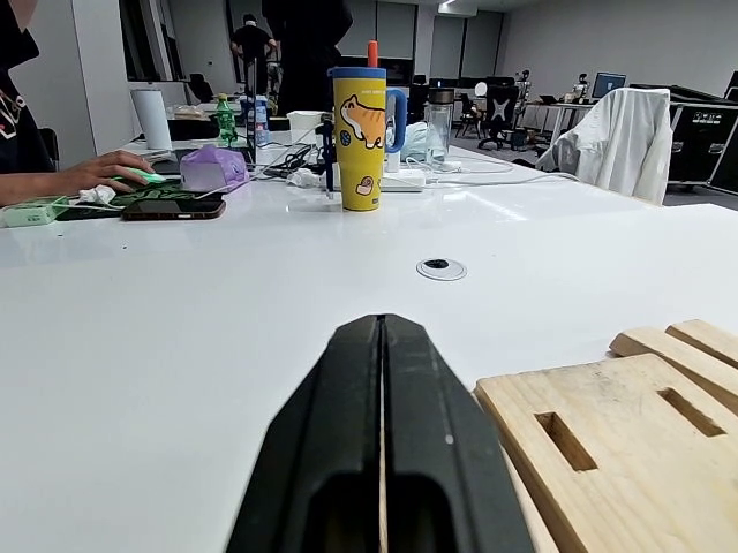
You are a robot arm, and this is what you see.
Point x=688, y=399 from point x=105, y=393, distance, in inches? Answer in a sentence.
They're about 14.7 inches apart.
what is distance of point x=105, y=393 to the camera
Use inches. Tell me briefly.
Estimated at 9.4 inches.
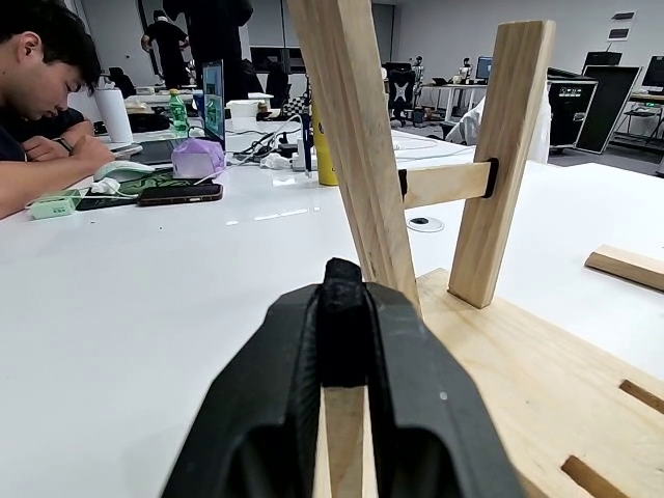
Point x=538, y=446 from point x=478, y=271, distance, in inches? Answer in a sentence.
They're about 5.2 inches apart.
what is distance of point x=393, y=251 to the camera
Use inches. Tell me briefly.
Estimated at 7.1 inches.
